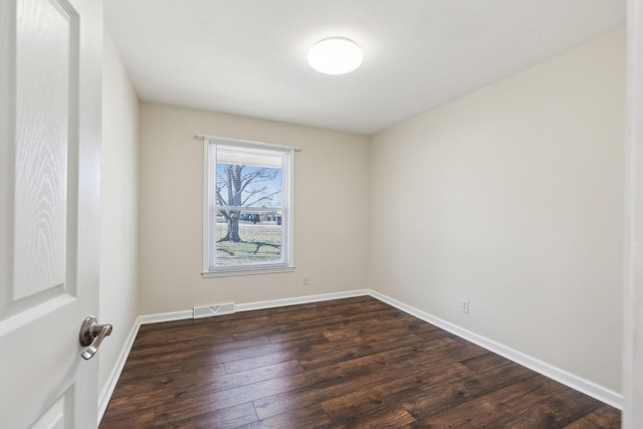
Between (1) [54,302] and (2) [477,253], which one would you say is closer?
(1) [54,302]

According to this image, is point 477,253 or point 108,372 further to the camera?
point 477,253

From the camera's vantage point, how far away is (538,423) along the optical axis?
164cm

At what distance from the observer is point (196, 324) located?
305cm

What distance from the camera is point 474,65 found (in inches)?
90.0

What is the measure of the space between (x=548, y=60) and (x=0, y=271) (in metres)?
3.21

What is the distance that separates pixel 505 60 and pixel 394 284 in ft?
9.08

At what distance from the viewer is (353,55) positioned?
204 centimetres

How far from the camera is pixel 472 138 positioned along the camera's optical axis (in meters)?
2.76

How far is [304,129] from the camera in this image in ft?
12.7

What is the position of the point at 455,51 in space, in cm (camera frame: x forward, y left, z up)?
(210, -103, 125)

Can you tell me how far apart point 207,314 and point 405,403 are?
7.95 ft

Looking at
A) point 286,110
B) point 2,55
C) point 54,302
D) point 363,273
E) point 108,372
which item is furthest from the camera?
point 363,273

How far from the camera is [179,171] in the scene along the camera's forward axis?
3199 mm

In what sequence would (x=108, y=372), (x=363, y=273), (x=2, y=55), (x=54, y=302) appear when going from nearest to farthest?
(x=2, y=55), (x=54, y=302), (x=108, y=372), (x=363, y=273)

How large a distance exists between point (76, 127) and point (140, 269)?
2.84 metres

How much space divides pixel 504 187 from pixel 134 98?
12.1ft

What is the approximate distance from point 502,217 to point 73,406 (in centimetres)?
293

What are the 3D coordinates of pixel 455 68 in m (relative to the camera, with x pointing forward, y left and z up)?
(2.34, -1.15, 1.25)

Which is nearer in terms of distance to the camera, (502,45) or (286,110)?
(502,45)

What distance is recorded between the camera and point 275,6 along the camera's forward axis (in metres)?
1.68

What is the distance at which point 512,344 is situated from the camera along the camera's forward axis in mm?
2373

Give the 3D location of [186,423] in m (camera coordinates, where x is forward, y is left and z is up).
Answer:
(1.61, 0.80, -1.23)
